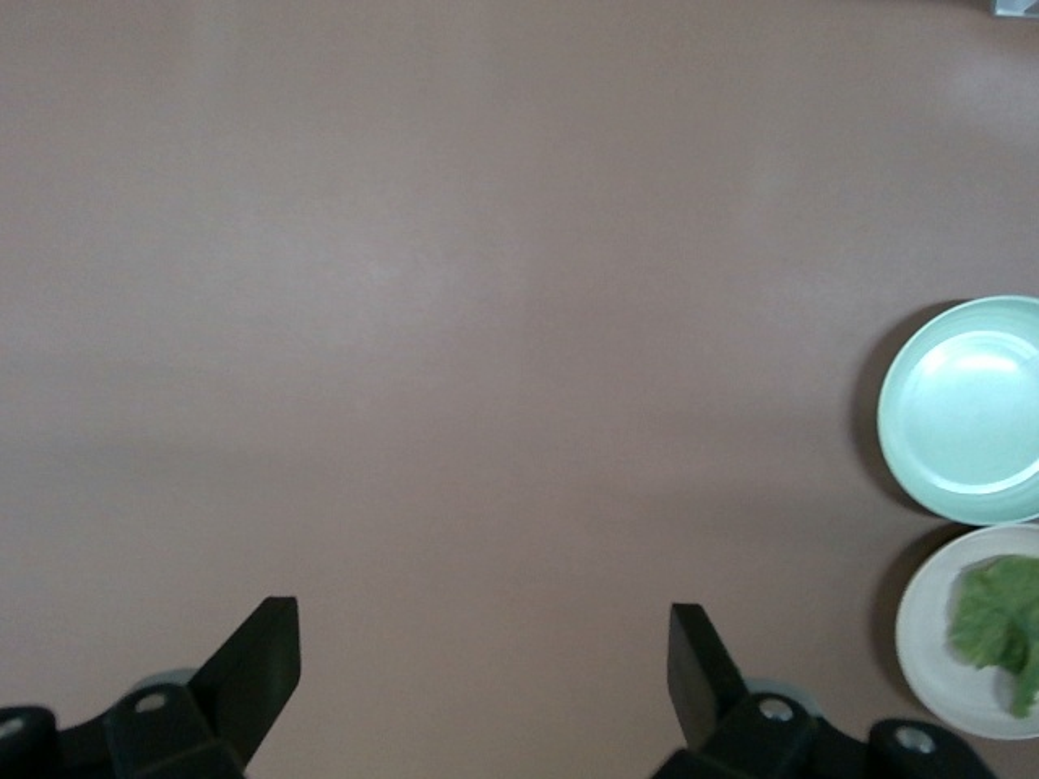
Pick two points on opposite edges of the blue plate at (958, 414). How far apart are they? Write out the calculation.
Real span ≈ 18.7 cm
Opposite edges: (958, 305), (958, 520)
Span in pixels = 520 − 305 = 215 px
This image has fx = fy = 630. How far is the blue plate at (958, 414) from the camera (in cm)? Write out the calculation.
Distance = focal length × real span ÷ span in pixels = 630 × 18.7 ÷ 215 = 54.8 cm
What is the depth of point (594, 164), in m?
0.559
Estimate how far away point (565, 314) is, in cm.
57.3
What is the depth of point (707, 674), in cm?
11.7
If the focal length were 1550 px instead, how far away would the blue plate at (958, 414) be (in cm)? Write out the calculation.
Distance = focal length × real span ÷ span in pixels = 1550 × 18.7 ÷ 215 = 134.8 cm
